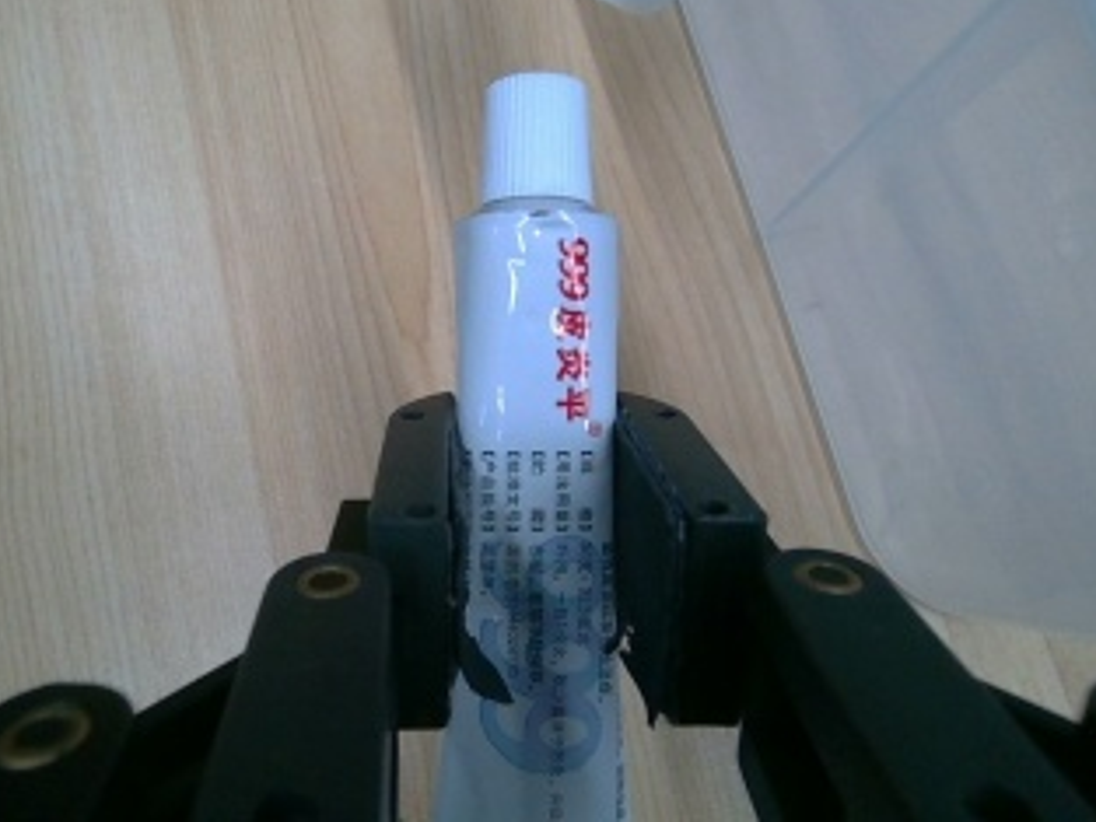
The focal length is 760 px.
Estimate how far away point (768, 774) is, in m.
0.07
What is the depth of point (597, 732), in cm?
8.6
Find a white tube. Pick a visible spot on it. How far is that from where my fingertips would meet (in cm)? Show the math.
Where the fingertips would meet: at (527, 446), depth ≈ 11.2 cm
White tube: at (533, 386), depth ≈ 8.9 cm
Ahead = object depth - fingertip depth = 8.9 - 11.2 = -2.3 cm
Right of the fingertips ≈ -0.1 cm
Down from the fingertips ≈ -0.8 cm
Straight-line distance = √(ahead² + right² + down²) = √((-2.3)² + (-0.1)² + (-0.8)²) = 2.4 cm
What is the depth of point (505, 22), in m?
0.18
